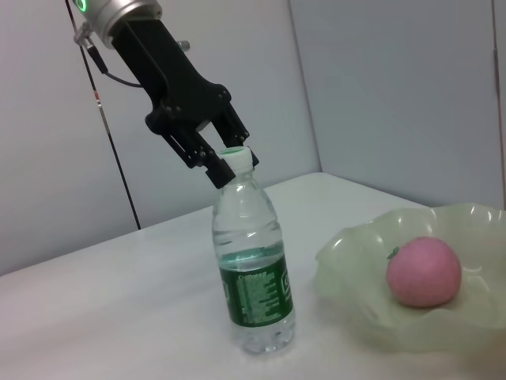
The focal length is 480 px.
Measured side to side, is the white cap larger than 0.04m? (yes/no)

No.

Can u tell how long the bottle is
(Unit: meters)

About 0.186m.

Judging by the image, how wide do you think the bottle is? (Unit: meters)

About 0.058m.

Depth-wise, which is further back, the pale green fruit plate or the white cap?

The white cap.

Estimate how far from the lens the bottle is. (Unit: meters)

About 0.404m.

